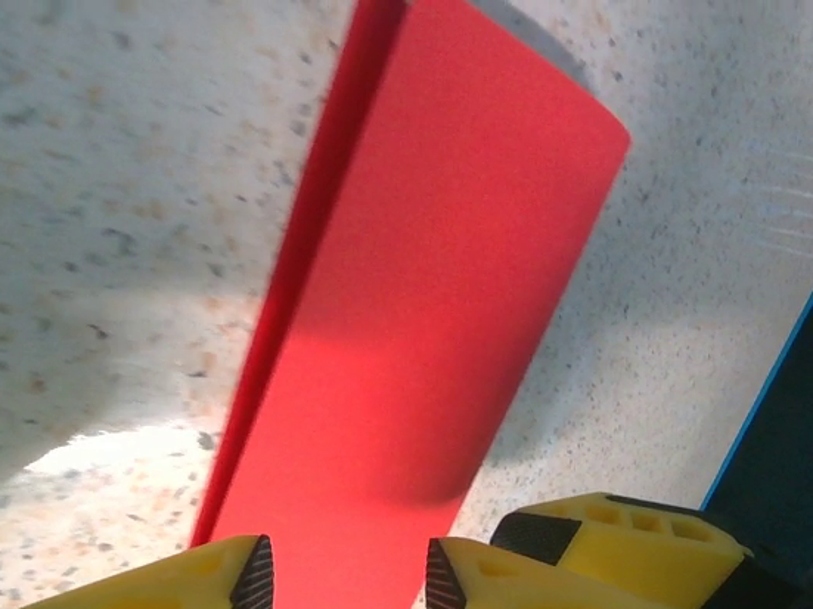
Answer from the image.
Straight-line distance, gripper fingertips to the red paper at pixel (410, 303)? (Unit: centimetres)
roughly 6.9 cm
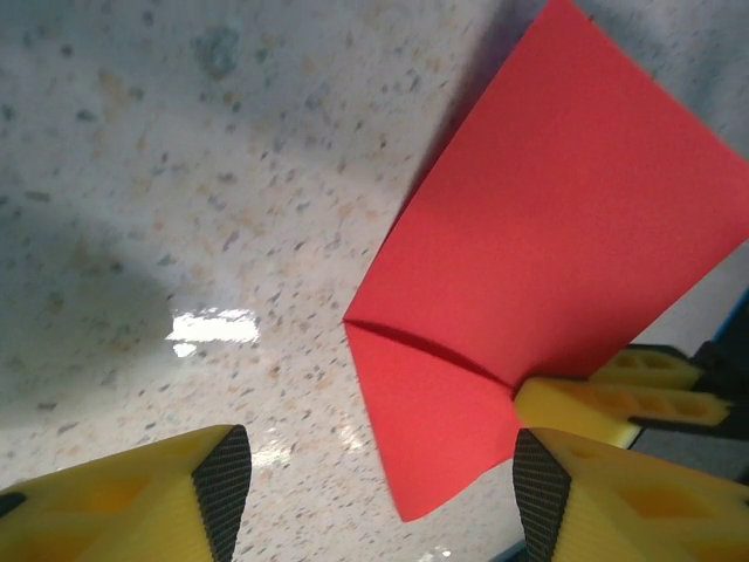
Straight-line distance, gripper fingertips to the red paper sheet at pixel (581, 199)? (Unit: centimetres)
roughly 9.5 cm
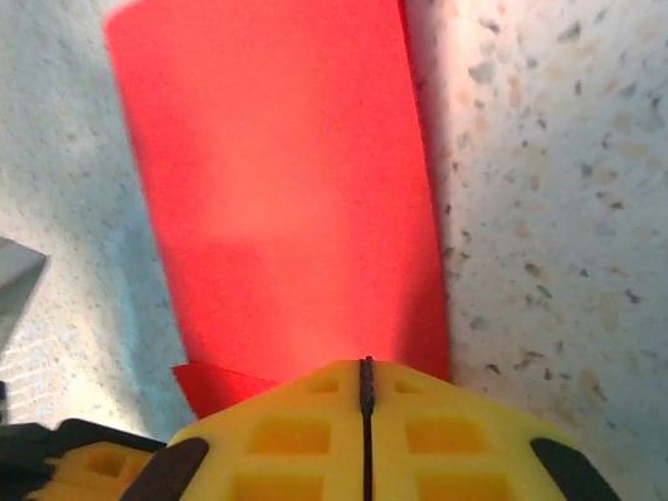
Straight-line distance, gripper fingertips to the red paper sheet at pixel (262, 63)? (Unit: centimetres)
roughly 7.2 cm
